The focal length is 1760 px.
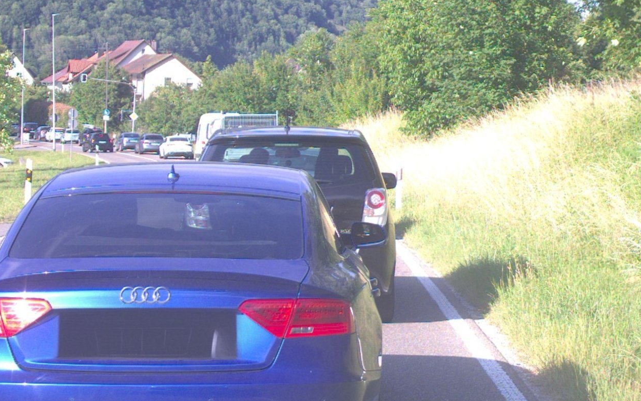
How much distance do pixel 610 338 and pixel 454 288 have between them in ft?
20.2

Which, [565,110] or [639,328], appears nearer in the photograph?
[639,328]

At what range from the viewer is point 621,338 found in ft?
38.1

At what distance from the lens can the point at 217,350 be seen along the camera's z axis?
6.80 metres

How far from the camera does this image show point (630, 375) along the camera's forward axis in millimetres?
10677

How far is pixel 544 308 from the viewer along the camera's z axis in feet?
45.0

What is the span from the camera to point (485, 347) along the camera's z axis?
12.9 meters

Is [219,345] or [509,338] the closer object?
[219,345]

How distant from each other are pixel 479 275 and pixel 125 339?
11.4m

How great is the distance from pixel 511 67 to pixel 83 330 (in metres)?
49.9

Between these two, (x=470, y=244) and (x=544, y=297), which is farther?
(x=470, y=244)

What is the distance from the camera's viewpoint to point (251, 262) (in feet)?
22.0

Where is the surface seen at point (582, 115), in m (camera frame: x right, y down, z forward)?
(6.79, -2.18, 45.38)

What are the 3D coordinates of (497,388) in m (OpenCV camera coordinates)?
(1.08, 1.14, 10.71)

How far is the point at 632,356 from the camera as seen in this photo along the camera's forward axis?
1084 cm

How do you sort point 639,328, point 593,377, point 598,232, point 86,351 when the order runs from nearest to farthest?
point 86,351 < point 593,377 < point 639,328 < point 598,232

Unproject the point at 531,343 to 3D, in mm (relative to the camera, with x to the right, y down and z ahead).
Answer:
(1530, 1026, 12736)

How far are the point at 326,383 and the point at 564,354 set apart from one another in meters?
5.09

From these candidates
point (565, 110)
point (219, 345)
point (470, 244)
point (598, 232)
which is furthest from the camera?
point (565, 110)

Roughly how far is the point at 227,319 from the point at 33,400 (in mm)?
763

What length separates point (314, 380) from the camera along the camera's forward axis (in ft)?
21.7

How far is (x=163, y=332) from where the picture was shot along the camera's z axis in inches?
260

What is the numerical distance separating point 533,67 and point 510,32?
91.2 inches
